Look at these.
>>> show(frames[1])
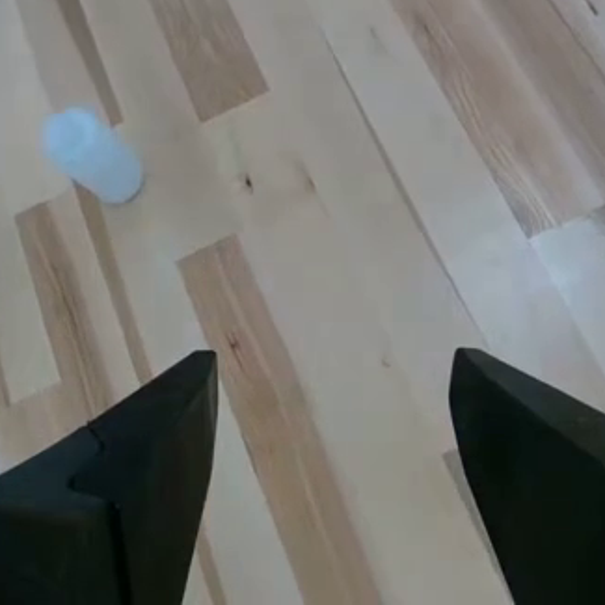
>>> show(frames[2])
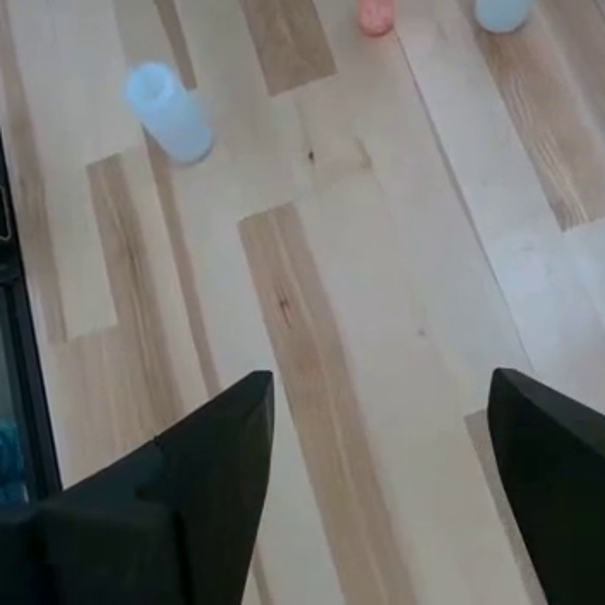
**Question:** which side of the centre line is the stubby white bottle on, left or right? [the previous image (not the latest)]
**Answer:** Left.

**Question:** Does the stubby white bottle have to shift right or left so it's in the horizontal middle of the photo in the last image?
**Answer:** Left.

